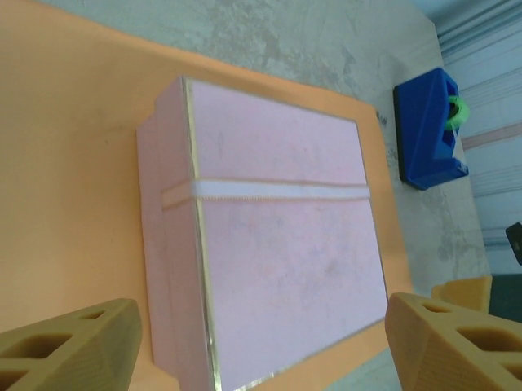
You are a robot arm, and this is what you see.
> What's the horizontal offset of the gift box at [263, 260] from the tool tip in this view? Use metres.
right: 0.002
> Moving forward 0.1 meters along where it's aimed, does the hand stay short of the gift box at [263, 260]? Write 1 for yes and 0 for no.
0
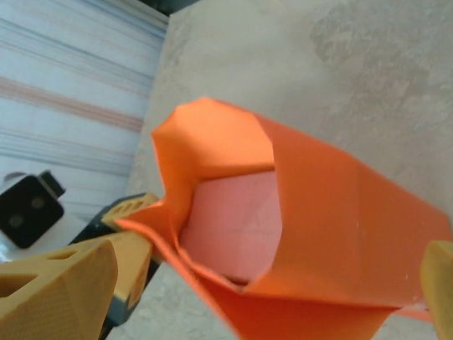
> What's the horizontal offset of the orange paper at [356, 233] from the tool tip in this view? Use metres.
right: 0.042
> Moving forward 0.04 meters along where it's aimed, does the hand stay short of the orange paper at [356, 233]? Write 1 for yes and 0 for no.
1
